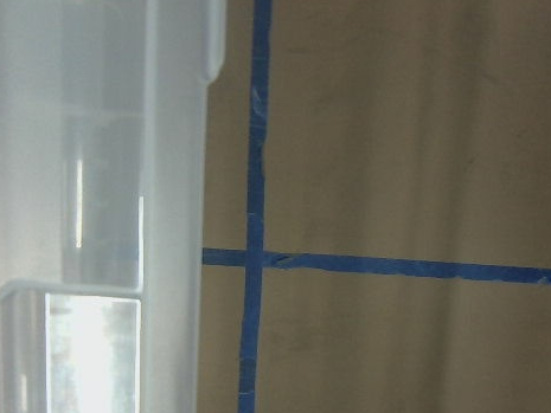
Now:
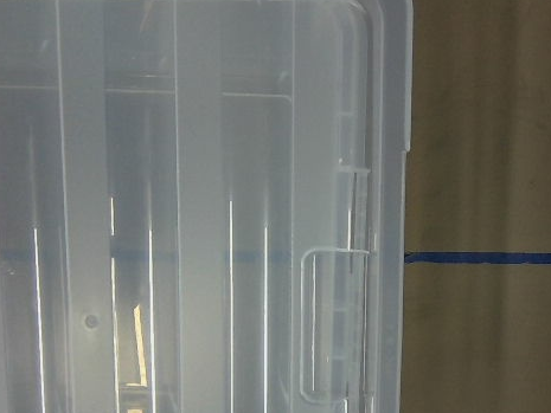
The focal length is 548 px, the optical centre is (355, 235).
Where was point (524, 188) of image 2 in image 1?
[461, 169]
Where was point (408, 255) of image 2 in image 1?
[285, 257]
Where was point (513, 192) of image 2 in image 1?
[445, 173]
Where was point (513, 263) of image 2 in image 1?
[439, 276]
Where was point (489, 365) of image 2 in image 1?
out of view
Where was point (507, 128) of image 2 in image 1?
[442, 77]
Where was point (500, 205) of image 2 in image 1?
[425, 191]
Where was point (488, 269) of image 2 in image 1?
[402, 283]
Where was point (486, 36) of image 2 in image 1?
out of view
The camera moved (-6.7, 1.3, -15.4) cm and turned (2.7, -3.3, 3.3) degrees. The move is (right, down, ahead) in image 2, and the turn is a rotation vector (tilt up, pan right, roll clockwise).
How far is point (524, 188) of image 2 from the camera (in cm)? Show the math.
In image 1: (461, 169)
Lens distortion: small
Without the rotation = (461, 169) rotated by (-2.7, 3.3, -3.3) degrees = (490, 187)
Parallax in x = 490 − 524 = -34 px
Pixels from centre = 490 − 355 = 135 px
Depth = (focal length × move right − pixels from centre × move ahead) / parallax = (548 × (-6.7) − 135 × (-15.4)) / (-34) = (-3671.6 − (-2079)) / (-34) = -1592.6 / (-34) = 46.8 cm
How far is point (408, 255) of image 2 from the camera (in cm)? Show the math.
In image 1: (285, 257)
Lens distortion: small
Without the rotation = (285, 257) rotated by (-2.7, 3.3, -3.3) degrees = (319, 286)
Parallax in x = 319 − 408 = -89 px
Pixels from centre = 319 − 355 = -36 px
Depth = (focal length × move right − pixels from centre × move ahead) / parallax = (548 × (-6.7) − (-36) × (-15.4)) / (-89) = (-3671.6 − 554.4) / (-89) = -4226 / (-89) = 47.5 cm
